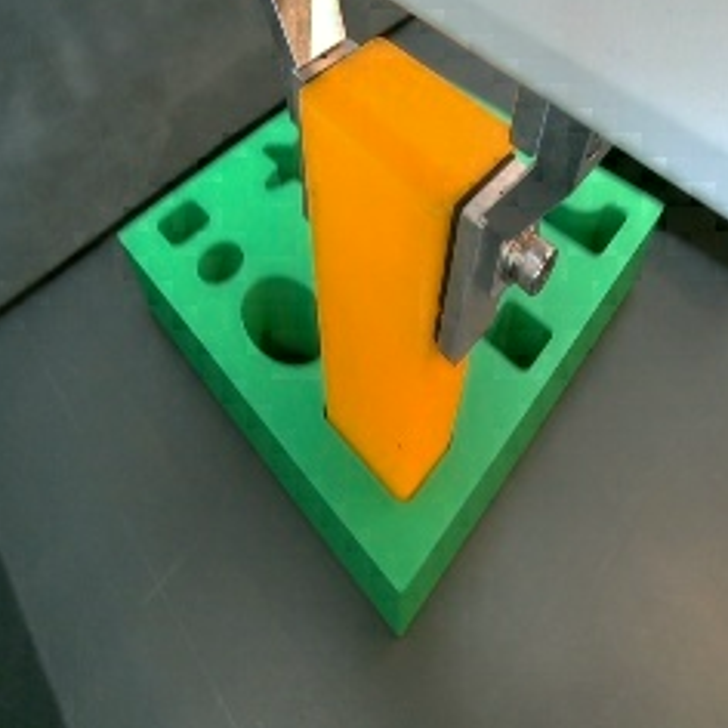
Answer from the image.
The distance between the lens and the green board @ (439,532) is 19.5 cm.
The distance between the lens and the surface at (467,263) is 11.5 cm.
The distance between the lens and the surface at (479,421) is 21.8 cm.
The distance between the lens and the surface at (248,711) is 21.2 cm.
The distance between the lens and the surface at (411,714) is 20.8 cm.
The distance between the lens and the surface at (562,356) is 23.2 cm.
